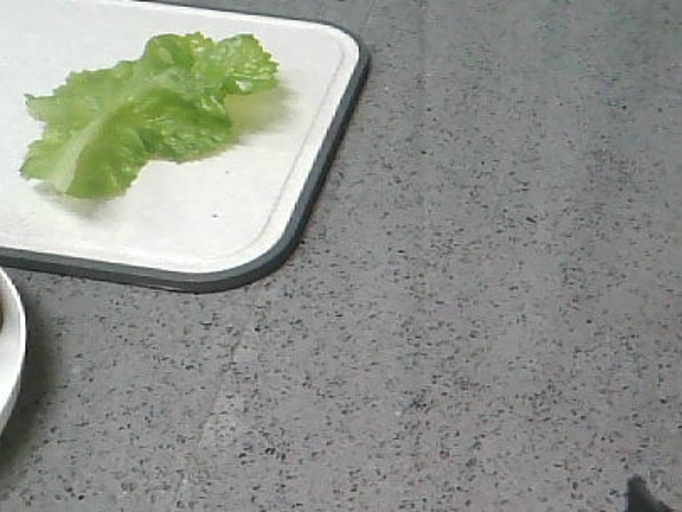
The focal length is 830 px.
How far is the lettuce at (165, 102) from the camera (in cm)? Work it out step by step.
True span ≈ 14.2 cm
Endpoints: (21, 166), (270, 57)
Span in the image = √((270 - 21)² + (166 - 57)²) = 272 px
Distance = focal length × true span / span in the image = 830 × 14.2 / 272 = 43.3 cm
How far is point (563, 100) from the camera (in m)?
0.50
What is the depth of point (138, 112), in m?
0.44
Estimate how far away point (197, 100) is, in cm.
43.1
